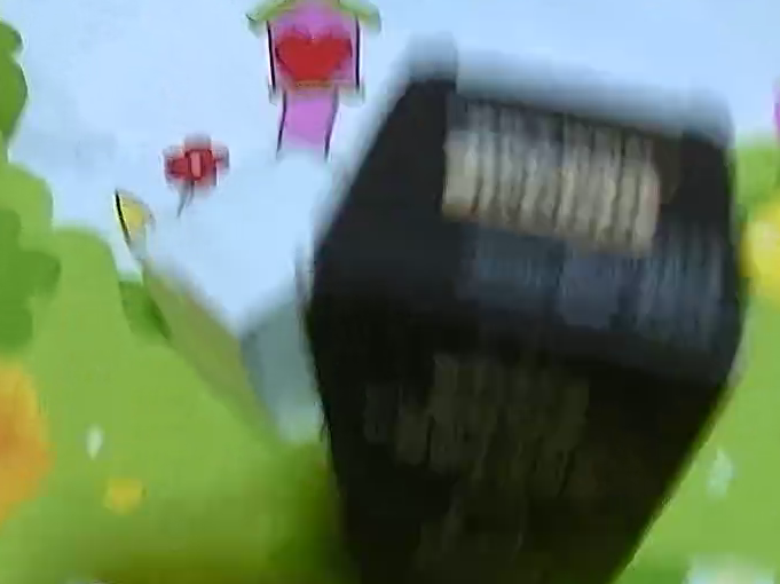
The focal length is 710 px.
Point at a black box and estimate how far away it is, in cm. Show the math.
Location: (522, 354)
Edge pixels: (304, 318), (717, 406)
Apparent size = √((717 - 304)² + (406 - 318)²) = 422 px
Real size ≈ 3.6 cm
Distance from the camera = focal length × real size / apparent size = 710 × 3.6 / 422 = 6.1 cm
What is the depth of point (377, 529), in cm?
9.2
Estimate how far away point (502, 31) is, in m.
0.201
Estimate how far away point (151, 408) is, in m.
0.146
